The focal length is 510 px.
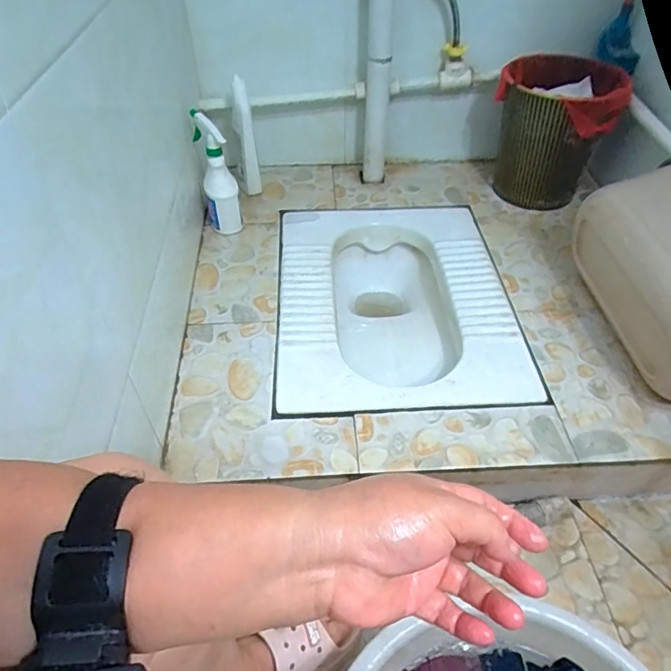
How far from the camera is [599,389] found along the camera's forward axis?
2.566ft

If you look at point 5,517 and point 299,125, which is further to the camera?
point 299,125

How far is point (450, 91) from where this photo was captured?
1.125 m

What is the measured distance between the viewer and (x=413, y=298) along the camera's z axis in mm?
1138

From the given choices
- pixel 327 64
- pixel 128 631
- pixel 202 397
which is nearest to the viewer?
pixel 128 631

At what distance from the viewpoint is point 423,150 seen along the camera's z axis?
124.8 cm

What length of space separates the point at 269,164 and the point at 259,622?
1.147m

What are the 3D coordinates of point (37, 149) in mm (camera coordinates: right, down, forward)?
(-240, -150, 411)

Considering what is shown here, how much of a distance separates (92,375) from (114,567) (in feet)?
0.999

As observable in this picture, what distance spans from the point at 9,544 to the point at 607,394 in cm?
78.7

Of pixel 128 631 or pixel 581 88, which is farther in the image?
pixel 581 88

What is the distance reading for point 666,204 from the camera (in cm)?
75.6

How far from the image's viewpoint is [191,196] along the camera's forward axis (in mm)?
980

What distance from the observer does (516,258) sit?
39.49 inches

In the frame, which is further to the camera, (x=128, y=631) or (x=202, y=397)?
(x=202, y=397)

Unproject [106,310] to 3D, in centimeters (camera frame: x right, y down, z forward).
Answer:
(-23.9, -2.6, 53.1)

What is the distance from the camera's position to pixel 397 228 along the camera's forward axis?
109.8 centimetres

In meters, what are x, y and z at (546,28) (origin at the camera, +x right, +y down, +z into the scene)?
(0.441, -0.641, 1.063)

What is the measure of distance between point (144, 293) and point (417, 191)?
2.374ft

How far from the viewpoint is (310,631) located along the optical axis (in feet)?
1.921

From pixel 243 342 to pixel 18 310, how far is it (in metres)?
0.489

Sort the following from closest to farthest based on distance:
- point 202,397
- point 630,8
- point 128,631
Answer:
point 128,631
point 202,397
point 630,8

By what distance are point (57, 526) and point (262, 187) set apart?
103.3cm
